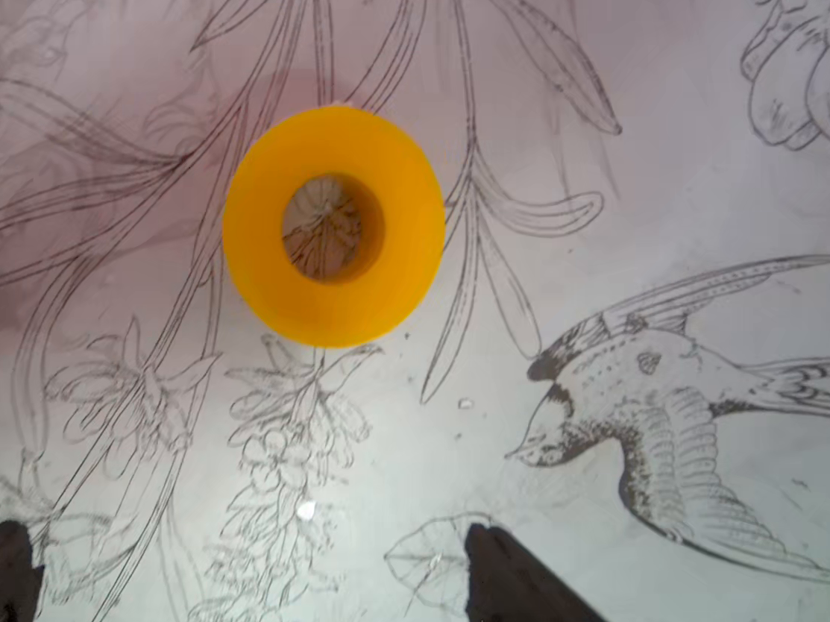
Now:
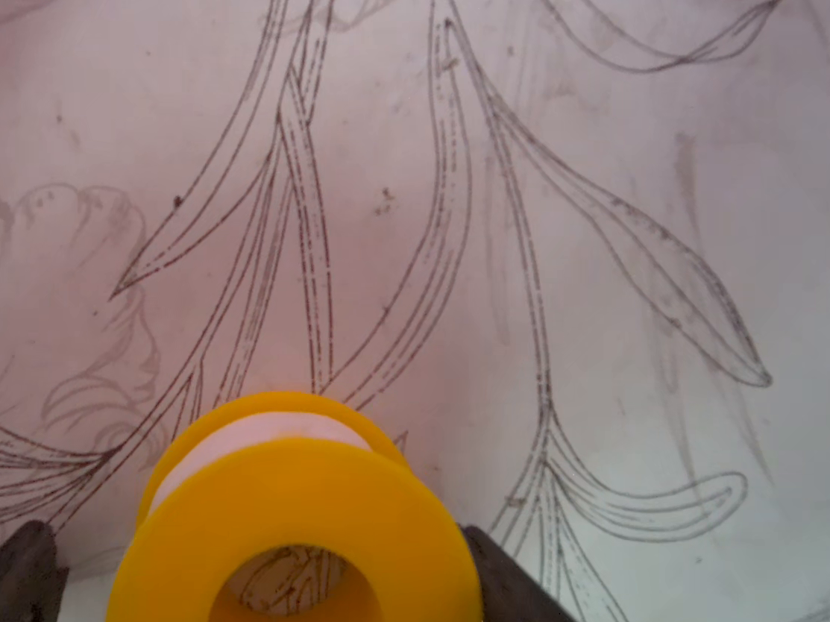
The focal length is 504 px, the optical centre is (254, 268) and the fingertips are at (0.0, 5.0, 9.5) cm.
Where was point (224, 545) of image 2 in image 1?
[290, 175]
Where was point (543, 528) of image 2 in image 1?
[467, 223]
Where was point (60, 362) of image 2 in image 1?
[155, 94]
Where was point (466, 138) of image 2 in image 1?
out of view
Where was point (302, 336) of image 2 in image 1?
[313, 84]
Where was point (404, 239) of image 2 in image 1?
[382, 21]
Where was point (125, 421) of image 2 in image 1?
[196, 135]
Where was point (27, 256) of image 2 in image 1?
[136, 21]
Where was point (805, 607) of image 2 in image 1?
[640, 287]
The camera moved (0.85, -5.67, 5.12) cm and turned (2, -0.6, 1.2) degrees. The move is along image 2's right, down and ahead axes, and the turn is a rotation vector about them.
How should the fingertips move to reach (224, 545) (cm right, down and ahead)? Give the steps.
Match in image 1: (290, 175)
Lens distortion: small
With the camera's turn undone = (290, 175) rotated by (-2, 0.6, -1.2) degrees = (293, 192)
Shift in y = 192 - 545 = -353 px
Pixels from centre = 192 - 268 = -76 px
Depth = (focal length * move down - pixels from centre * move ahead) / shift = (504 * (-5.67) - (-76) * 5.12) / (-353) = (-2857.68 - (-389.12)) / (-353) = -2468.56 / (-353) = 7.0 cm
Right of the camera: about -0.4 cm
Down from the camera: about 3.6 cm
Offset = (right, down, depth) - fingertips = (-0.4, 3.6, 7.0) - (0.0, 5.0, 9.5) = (-0.4, -1.4, -2.5) cm
Between the fingers? no
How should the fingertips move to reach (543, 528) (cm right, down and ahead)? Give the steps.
Match in image 1: (467, 223)
Lens distortion: small
With the camera's turn undone = (467, 223) rotated by (-2, 0.6, -1.2) degrees = (472, 236)
Shift in y = 236 - 528 = -292 px
Pixels from centre = 236 - 268 = -32 px
Depth = (focal length * move down - pixels from centre * move ahead) / shift = (504 * (-5.67) - (-32) * 5.12) / (-292) = (-2857.68 - (-163.84)) / (-292) = -2693.84 / (-292) = 9.2 cm
Right of the camera: about 5.3 cm
Down from the camera: about 4.5 cm
Offset = (right, down, depth) - fingertips = (5.3, 4.5, 9.2) - (0.0, 5.0, 9.5) = (5.3, -0.5, -0.3) cm
Between the fingers? no
